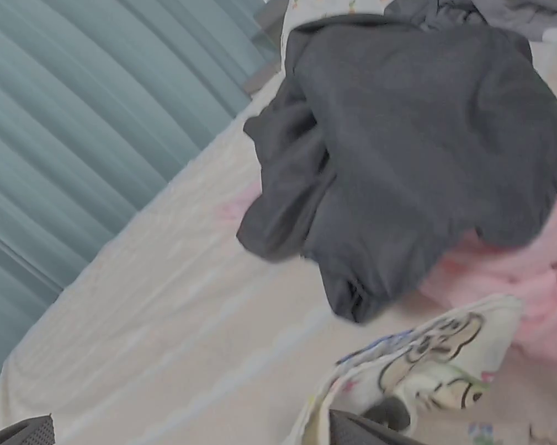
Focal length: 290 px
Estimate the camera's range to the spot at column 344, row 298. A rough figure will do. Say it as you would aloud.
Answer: one hundred eighty-one millimetres
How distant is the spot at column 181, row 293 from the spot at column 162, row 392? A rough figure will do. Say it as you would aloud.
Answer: one hundred forty millimetres
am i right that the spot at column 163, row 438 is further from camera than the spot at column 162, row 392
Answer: no
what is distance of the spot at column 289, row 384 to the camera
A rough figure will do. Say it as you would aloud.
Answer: one hundred seventy-two millimetres
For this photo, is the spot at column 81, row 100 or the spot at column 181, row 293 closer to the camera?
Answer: the spot at column 181, row 293
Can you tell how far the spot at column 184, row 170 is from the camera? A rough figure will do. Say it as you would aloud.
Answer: nine hundred eighteen millimetres
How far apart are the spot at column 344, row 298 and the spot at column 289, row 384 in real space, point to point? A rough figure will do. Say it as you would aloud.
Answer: sixty-six millimetres
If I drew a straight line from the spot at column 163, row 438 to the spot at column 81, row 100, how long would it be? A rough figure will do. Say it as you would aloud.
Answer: one thousand two hundred eighty-six millimetres
